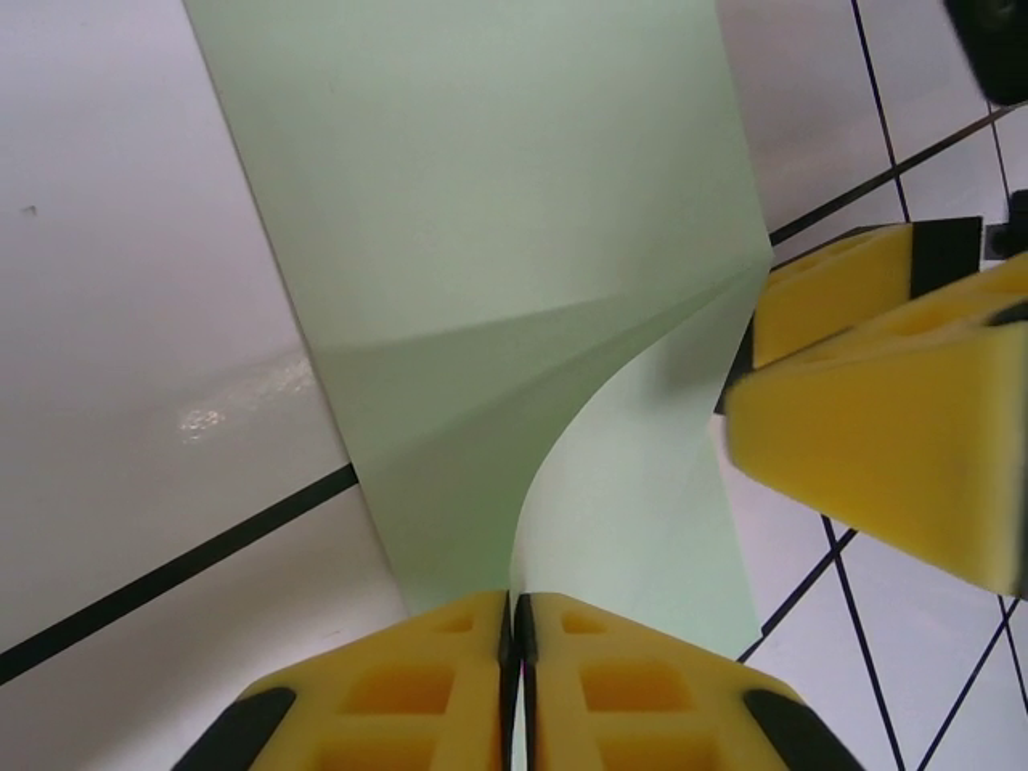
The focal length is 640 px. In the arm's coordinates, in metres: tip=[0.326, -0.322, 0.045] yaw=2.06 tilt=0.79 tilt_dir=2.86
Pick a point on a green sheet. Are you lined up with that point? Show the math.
Green sheet: pixel (505, 193)
Going straight down, the gripper lands at: (416, 578)
Offset right in the image ≈ 0.018 m
Offset up in the image ≈ 0.079 m
Image right, in the arm's axes = (cos(yaw), sin(yaw)) = (cos(2.06), sin(2.06)) = (-0.470, 0.883)
Image up, in the arm's axes = (-sin(yaw), cos(yaw)) = (-0.883, -0.470)
Move = offset right × image right + offset up × image up = 0.018 × (-0.470, 0.883) + 0.079 × (-0.883, -0.470) = (-0.078, -0.021) m
Target = tip + move = (0.326, -0.322) + (-0.078, -0.021) = (0.248, -0.343) m
Length of the move = √((-0.078)² + (-0.021)²) = 0.081 m
Lined up (within 0.02 m)? 0.081 ≥ 0.02, so no
